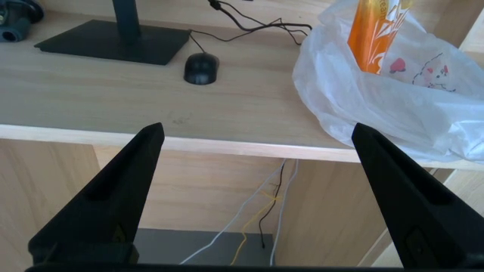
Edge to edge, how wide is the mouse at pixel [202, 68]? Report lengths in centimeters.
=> About 4.9 cm
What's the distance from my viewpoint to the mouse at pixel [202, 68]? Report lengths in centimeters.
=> About 37.0 cm
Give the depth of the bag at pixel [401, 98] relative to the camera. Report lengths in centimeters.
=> About 21.3 cm
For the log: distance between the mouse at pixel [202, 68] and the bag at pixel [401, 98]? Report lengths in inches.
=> About 10.4 in
